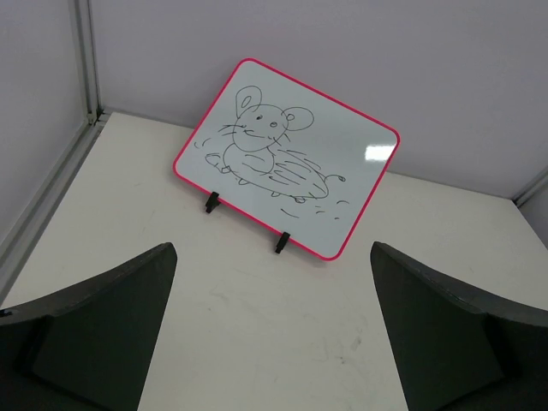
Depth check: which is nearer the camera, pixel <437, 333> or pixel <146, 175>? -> Pixel <437, 333>
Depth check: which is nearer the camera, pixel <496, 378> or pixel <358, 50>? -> Pixel <496, 378>
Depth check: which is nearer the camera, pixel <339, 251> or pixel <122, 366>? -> Pixel <122, 366>
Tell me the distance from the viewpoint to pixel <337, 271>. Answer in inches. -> 23.9 inches
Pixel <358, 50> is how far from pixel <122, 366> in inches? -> 28.1 inches
